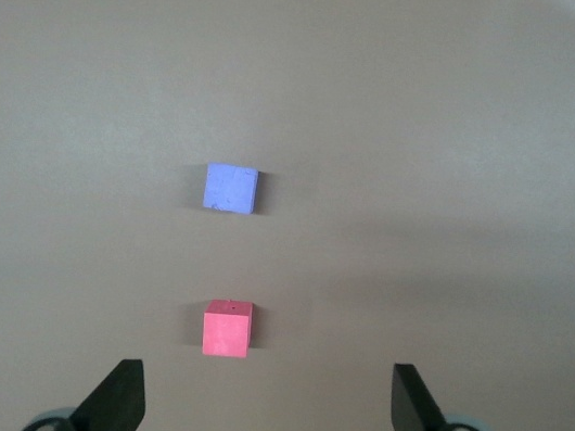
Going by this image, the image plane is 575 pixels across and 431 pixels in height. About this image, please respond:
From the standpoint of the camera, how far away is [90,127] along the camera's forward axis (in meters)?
0.594

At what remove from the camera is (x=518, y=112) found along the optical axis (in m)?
0.596

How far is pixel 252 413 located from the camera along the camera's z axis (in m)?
0.632

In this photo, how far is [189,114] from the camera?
593mm

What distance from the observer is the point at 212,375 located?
2.054 ft

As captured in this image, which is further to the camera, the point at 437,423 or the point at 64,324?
the point at 64,324

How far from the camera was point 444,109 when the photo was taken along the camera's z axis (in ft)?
1.952

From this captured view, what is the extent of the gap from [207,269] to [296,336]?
0.164m

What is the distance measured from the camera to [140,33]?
0.584 metres

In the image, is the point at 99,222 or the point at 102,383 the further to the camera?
the point at 99,222

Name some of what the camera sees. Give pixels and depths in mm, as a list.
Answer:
- pinkish-red cube [228, 329]: 563 mm
- purple-blue cube [232, 188]: 545 mm

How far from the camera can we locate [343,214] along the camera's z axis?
607mm

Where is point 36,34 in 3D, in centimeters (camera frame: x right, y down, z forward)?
(-34.2, -24.7, 58.2)

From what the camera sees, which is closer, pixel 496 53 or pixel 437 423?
pixel 437 423

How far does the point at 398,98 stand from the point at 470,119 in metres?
0.108

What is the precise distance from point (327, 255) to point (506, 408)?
37.2 centimetres

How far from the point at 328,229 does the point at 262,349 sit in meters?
0.204

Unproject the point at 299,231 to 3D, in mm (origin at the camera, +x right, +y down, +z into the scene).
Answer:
(18, 24, 608)
